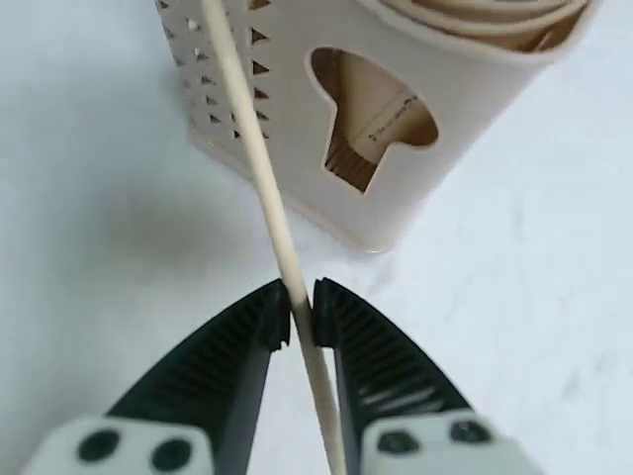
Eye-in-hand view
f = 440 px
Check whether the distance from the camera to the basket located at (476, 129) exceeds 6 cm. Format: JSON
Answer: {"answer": true}
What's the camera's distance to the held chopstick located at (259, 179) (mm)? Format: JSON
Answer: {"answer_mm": 133}
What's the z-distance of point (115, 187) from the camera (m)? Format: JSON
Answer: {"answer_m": 0.258}
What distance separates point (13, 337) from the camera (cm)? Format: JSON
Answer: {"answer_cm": 23.0}
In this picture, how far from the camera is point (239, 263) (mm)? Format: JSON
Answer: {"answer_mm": 250}
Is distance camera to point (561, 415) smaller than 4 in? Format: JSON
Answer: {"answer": false}
